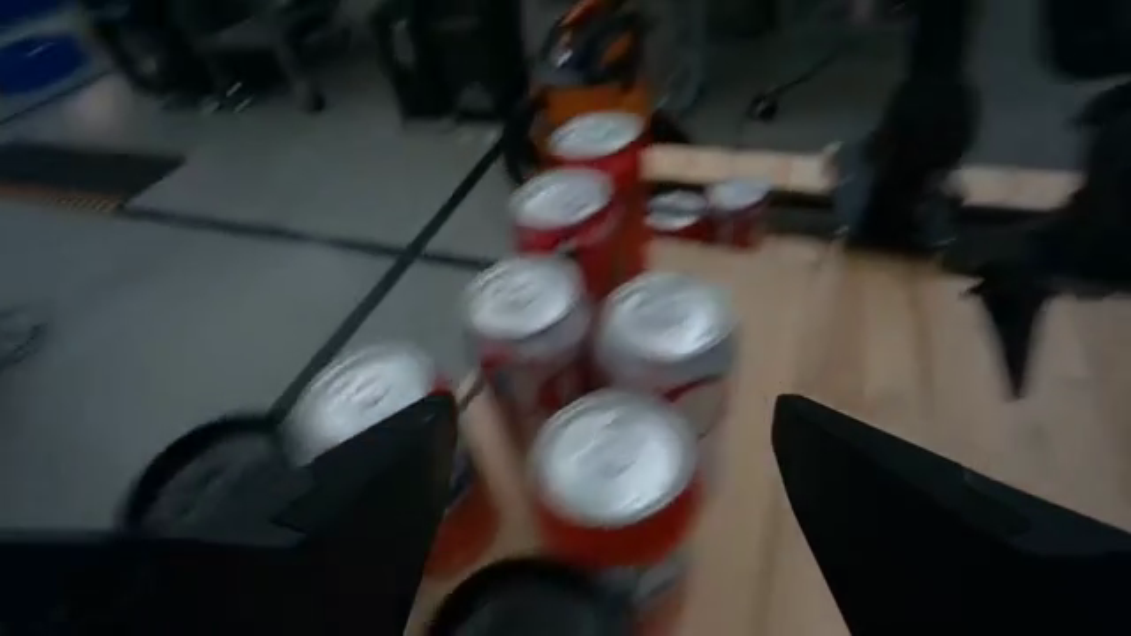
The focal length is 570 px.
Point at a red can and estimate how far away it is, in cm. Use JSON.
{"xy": [739, 195], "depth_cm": 55.3}
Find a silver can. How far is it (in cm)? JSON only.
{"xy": [665, 352], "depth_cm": 23.1}
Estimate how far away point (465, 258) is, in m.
2.02
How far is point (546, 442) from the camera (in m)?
0.21
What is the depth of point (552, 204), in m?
0.31
